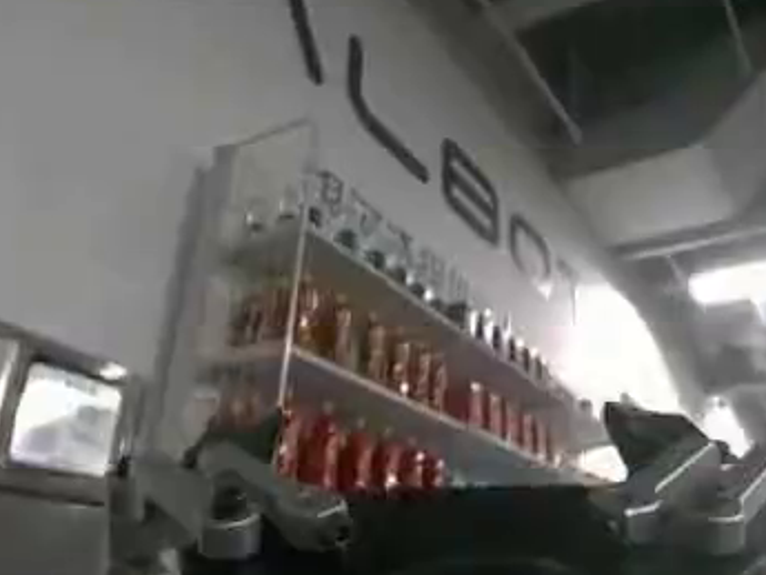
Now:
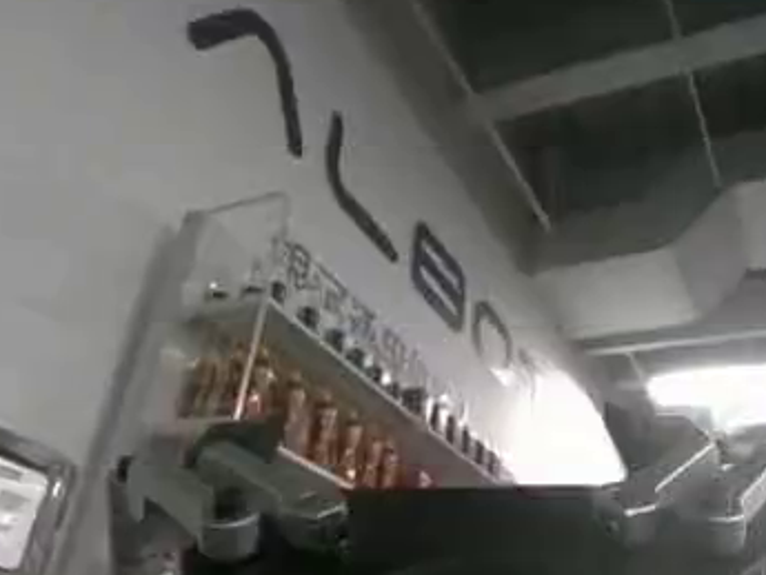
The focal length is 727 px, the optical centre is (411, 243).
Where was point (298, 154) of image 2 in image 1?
[318, 80]
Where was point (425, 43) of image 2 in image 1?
out of view
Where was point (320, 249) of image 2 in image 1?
[351, 175]
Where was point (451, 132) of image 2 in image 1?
[470, 45]
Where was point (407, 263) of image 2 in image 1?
[438, 181]
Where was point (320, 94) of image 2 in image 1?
[334, 16]
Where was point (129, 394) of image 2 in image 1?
[183, 328]
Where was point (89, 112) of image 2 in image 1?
[109, 56]
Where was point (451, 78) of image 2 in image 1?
out of view
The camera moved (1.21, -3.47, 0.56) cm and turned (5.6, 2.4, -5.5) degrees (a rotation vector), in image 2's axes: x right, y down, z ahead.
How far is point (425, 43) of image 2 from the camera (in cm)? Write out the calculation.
In image 1: out of view, so can't triangulate
Depth ≈ 349.6 cm
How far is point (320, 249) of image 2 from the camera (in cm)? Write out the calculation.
In image 1: (351, 175)
Lens distortion: small
Without the rotation = (351, 175) rotated by (-5.6, -2.4, 5.5) degrees = (324, 239)
Shift in y = 239 − 249 = -10 px
Pixels from centre = 239 − 243 = -4 px
Depth = (focal length × move down − pixels from centre × move ahead) ÷ shift = (727 × (-3.47) − (-4) × 0.56) ÷ (-10) = (-2522.69 − (-2.24)) ÷ (-10) = -2520.45 ÷ (-10) = 252.0 cm
